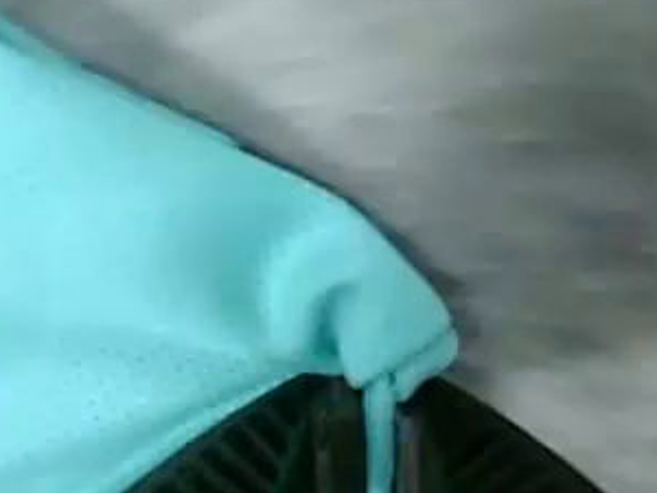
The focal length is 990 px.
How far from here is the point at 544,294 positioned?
0.400 feet

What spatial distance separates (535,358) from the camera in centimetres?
13.0

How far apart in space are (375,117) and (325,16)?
1.3 centimetres

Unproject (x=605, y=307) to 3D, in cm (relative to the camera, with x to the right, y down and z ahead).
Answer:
(3.4, 0.8, 12.3)

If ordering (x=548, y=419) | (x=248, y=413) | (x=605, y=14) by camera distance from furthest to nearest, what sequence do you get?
(x=548, y=419), (x=248, y=413), (x=605, y=14)

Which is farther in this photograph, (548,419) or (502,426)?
(548,419)

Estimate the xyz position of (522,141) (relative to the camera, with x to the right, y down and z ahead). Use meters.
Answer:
(0.021, -0.011, 0.106)

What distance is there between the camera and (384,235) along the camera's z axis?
117mm

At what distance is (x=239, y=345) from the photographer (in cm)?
12.9

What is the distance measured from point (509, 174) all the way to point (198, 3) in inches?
1.51

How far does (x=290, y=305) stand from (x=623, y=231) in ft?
0.134

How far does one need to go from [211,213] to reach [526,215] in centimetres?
3.7

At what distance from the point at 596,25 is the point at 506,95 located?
0.47 inches

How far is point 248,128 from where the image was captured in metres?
0.109

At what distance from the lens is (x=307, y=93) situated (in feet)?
0.343

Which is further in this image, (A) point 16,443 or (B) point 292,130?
(A) point 16,443

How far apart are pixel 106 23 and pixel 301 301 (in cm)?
4.0

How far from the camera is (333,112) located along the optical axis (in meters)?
0.106

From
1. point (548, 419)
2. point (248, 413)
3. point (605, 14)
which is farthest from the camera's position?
point (548, 419)

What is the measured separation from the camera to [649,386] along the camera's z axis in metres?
0.132

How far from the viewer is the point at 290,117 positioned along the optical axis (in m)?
0.107

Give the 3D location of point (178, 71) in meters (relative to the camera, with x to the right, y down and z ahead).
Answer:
(-0.016, -0.018, 0.104)
